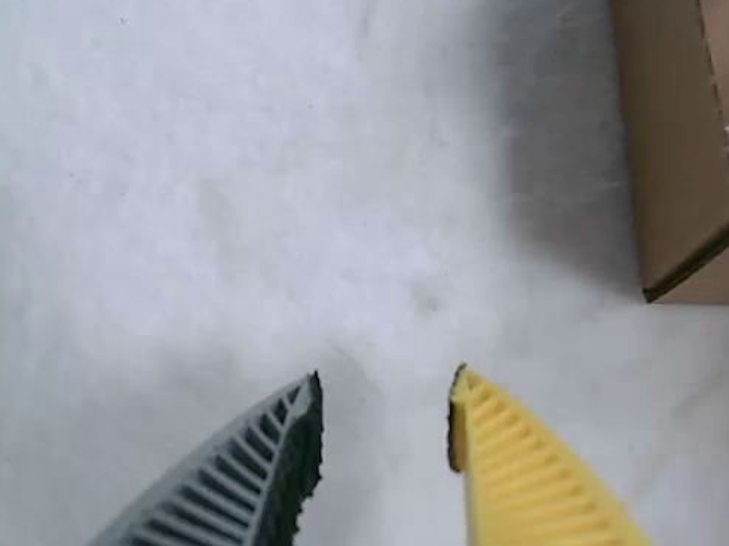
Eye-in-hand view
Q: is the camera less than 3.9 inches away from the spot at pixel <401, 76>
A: no
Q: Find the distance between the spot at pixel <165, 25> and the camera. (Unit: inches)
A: 6.7 inches
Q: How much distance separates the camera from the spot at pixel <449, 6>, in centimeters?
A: 17.2 centimeters
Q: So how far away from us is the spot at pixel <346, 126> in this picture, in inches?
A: 6.6 inches
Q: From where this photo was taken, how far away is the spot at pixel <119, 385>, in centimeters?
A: 15.5 centimeters
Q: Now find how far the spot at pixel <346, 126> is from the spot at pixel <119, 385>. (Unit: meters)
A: 0.082 meters
